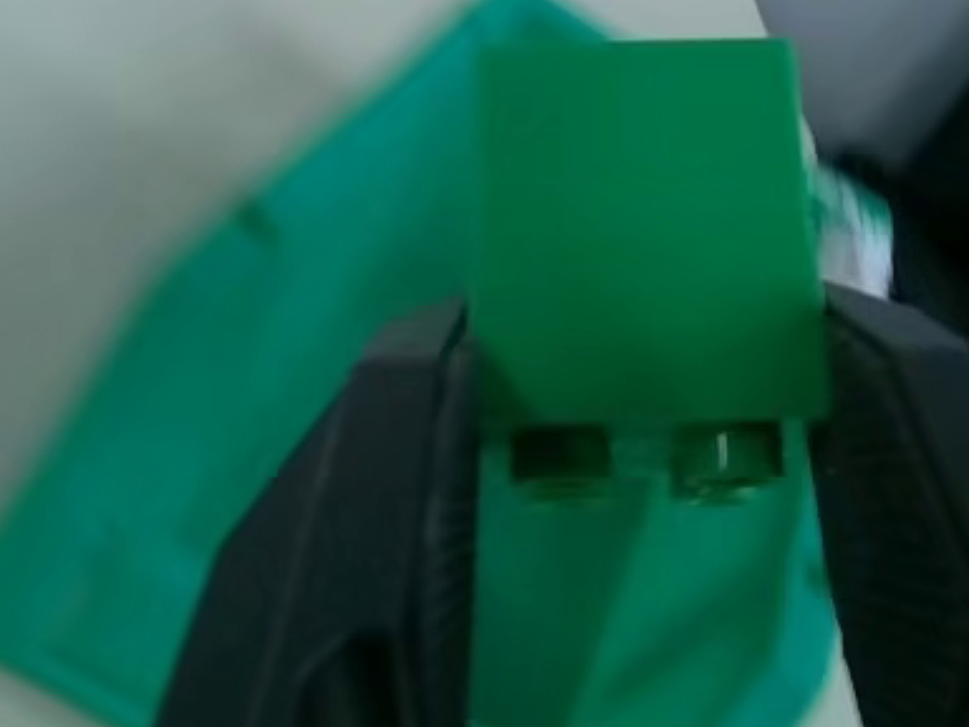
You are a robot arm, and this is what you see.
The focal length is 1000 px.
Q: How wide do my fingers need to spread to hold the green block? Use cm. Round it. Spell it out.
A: Three centimetres.
